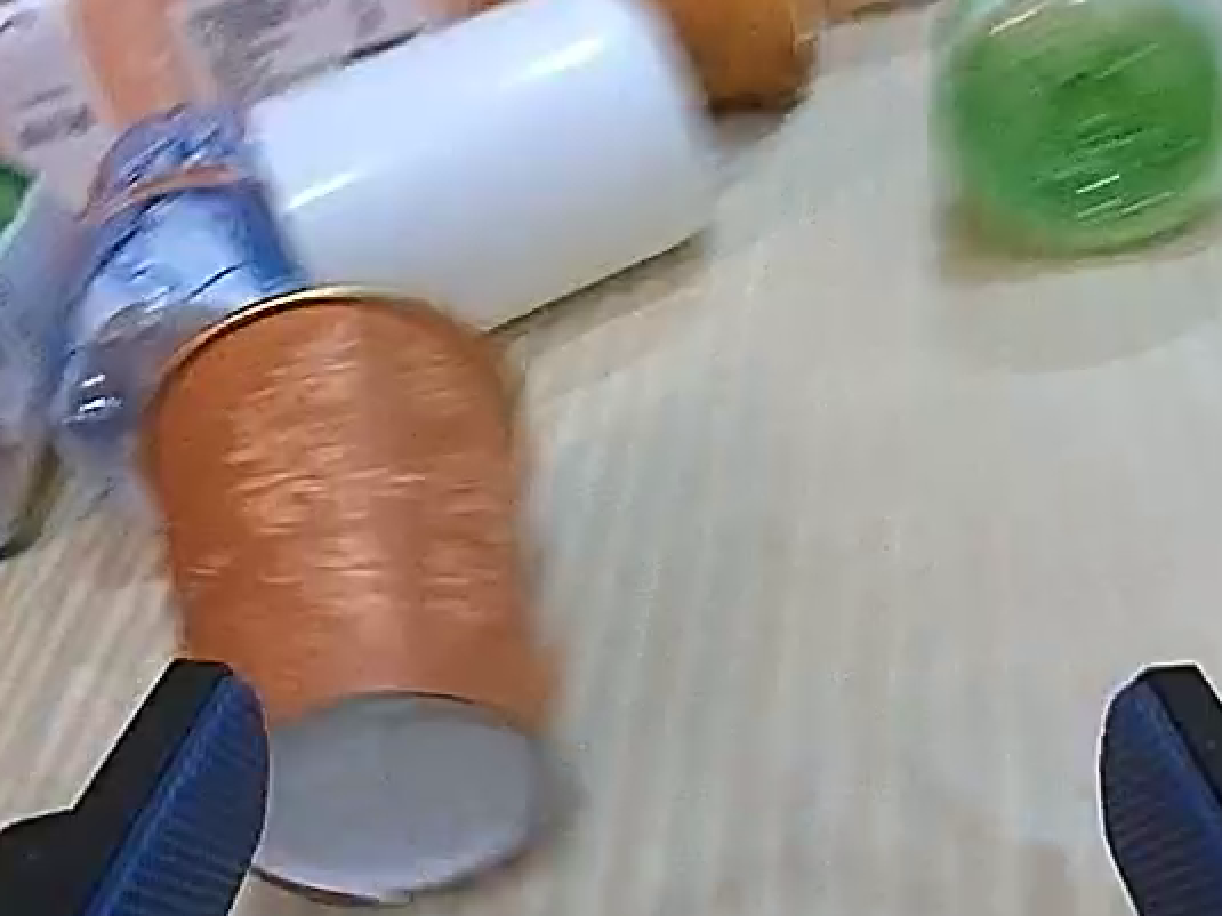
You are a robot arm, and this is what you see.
If a grayscale depth render shows close things white and distant things black, which would be blacker, the white cup at 526,154 or the orange paper cup at 323,442? Format: JSON Answer: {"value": "the white cup"}
If you widened the canvas to add room next to the white cup at 526,154 on the side away from the orange paper cup at 323,442, which edge would you extend, right or left? Format: JSON Answer: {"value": "right"}
Printing this photo line by line beginning at the top, would the white cup at 526,154 start printing later than the orange paper cup at 323,442? Format: JSON Answer: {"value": "no"}
Suppose a pointer is wrongly resting on the green bottle at 1083,81 instead of the orange paper cup at 323,442. To fix it, should it slide right or left in the picture? Format: JSON Answer: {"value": "left"}
With pixel x growing to the right, is the x of the white cup at 526,154 minus the x of the green bottle at 1083,81 negative or positive? Format: JSON Answer: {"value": "negative"}
With only the camera's flash as light, would the white cup at 526,154 receive more flash light than the orange paper cup at 323,442? Format: JSON Answer: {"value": "no"}
